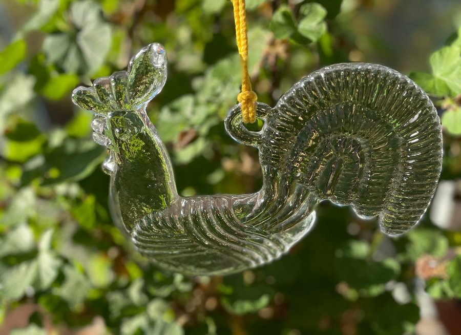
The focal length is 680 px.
| the cord knot span (centimeters) | 1.1 |
| 3D distance between the glass rooster ornament at (295, 155) and the cord knot at (248, 105) (centimeters) | 2.4 |
